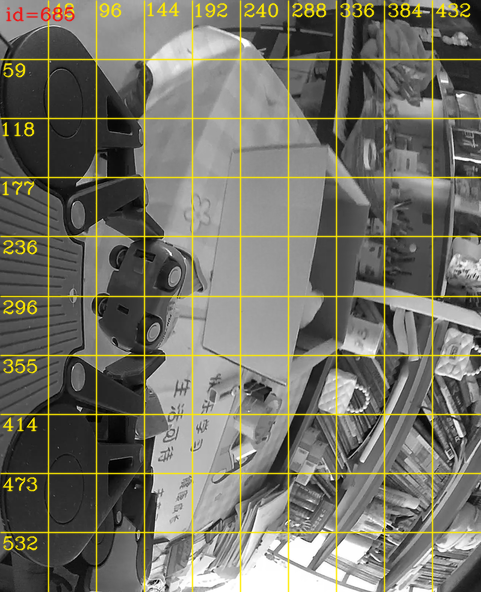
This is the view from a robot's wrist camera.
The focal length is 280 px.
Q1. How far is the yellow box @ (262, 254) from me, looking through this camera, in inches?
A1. 10.7 in

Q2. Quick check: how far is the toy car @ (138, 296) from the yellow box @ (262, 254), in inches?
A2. 6.7 in

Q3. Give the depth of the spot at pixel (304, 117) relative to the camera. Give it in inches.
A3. 15.7 in

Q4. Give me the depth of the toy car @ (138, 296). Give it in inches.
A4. 5.0 in

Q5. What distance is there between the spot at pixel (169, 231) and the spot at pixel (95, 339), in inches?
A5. 5.5 in

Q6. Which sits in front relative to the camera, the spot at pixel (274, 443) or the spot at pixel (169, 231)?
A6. The spot at pixel (169, 231)

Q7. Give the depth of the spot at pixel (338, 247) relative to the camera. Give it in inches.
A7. 16.5 in

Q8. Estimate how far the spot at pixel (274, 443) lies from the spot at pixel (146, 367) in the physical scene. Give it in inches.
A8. 26.7 in

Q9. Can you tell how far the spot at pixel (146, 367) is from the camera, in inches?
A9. 4.6 in

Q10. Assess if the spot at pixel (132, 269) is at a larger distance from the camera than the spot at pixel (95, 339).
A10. Nope

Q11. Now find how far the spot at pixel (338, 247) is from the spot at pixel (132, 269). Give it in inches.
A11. 14.8 in

